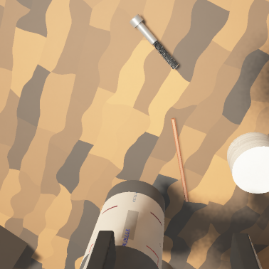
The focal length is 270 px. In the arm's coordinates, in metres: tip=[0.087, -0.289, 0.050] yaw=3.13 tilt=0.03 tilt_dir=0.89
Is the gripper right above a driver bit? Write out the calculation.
Driver bit: at (179, 159)
Going straight down, the gripper lands at: (174, 162)
Offset right in the image ≈ 0.004 m
Offset up in the image ≈ 0.005 m
Image right, in the arm's axes = (cos(yaw), sin(yaw)) = (cos(3.13), sin(3.13)) = (-1.000, 0.012)
Image up, in the arm's axes = (-sin(yaw), cos(yaw)) = (-0.012, -1.000)
Move = offset right · image right + offset up · image up = 0.004 · (-1.000, 0.012) + 0.005 · (-0.012, -1.000) = (-0.004, -0.005) m
New position = tip + move = (0.087, -0.289) + (-0.004, -0.005) = (0.083, -0.294) m
Distance to move = √((-0.004)² + (-0.005)²) = 0.006 m
Lined up (within 0.02 m)? 0.006 < 0.02, so yes
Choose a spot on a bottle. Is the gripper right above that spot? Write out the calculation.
Bottle: at (133, 234)
Going straight down, the gripper lands at: (174, 162)
Offset right in the image ≈ -0.024 m
Offset up in the image ≈ -0.017 m
Image right, in the arm's axes = (cos(yaw), sin(yaw)) = (cos(3.13), sin(3.13)) = (-1.000, 0.012)
Image up, in the arm's axes = (-sin(yaw), cos(yaw)) = (-0.012, -1.000)
Move = offset right · image right + offset up · image up = -0.024 · (-1.000, 0.012) + (-0.017) · (-0.012, -1.000) = (0.024, 0.017) m
New position = tip + move = (0.087, -0.289) + (0.024, 0.017) = (0.111, -0.272) m
Distance to move = √(0.024² + 0.017²) = 0.029 m
Lined up (within 0.02 m)? 0.029 ≥ 0.02, so no
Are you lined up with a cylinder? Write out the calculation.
Cylinder: at (257, 163)
Going straight down, the gripper lands at: (174, 162)
Offset right in the image ≈ 0.054 m
Offset up in the image ≈ 0.014 m
Image right, in the arm's axes = (cos(yaw), sin(yaw)) = (cos(3.13), sin(3.13)) = (-1.000, 0.012)
Image up, in the arm's axes = (-sin(yaw), cos(yaw)) = (-0.012, -1.000)
Move = offset right · image right + offset up · image up = 0.054 · (-1.000, 0.012) + 0.014 · (-0.012, -1.000) = (-0.054, -0.013) m
New position = tip + move = (0.087, -0.289) + (-0.054, -0.013) = (0.033, -0.302) m
Distance to move = √((-0.054)² + (-0.013)²) = 0.056 m
Lined up (within 0.02 m)? 0.056 ≥ 0.02, so no
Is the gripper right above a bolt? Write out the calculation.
Bolt: at (152, 40)
Going straight down, the gripper lands at: (174, 162)
Offset right in the image ≈ -0.014 m
Offset up in the image ≈ 0.091 m
Image right, in the arm's axes = (cos(yaw), sin(yaw)) = (cos(3.13), sin(3.13)) = (-1.000, 0.012)
Image up, in the arm's axes = (-sin(yaw), cos(yaw)) = (-0.012, -1.000)
Move = offset right · image right + offset up · image up = -0.014 · (-1.000, 0.012) + 0.091 · (-0.012, -1.000) = (0.013, -0.091) m
New position = tip + move = (0.087, -0.289) + (0.013, -0.091) = (0.100, -0.380) m
Distance to move = √(0.013² + (-0.091)²) = 0.092 m
Lined up (within 0.02 m)? 0.092 ≥ 0.02, so no
